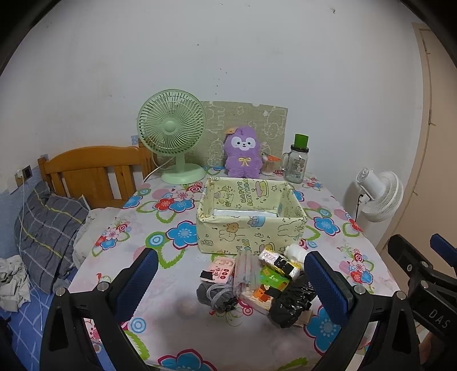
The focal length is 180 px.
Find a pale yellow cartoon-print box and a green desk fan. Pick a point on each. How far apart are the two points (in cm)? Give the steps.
Pale yellow cartoon-print box: pixel (219, 233), depth ≈ 30.5 cm
Green desk fan: pixel (172, 119), depth ≈ 45.3 cm
Offset in the image plane ≈ 33.0 cm
Depth offset = 45.3 - 30.5 = 14.8 cm
Straight-line distance = √(offset in the image plane² + depth offset²) = √(33.0² + 14.8²) = 36.2 cm
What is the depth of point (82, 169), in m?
0.699
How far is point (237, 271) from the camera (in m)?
0.264
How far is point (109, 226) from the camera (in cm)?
38.3
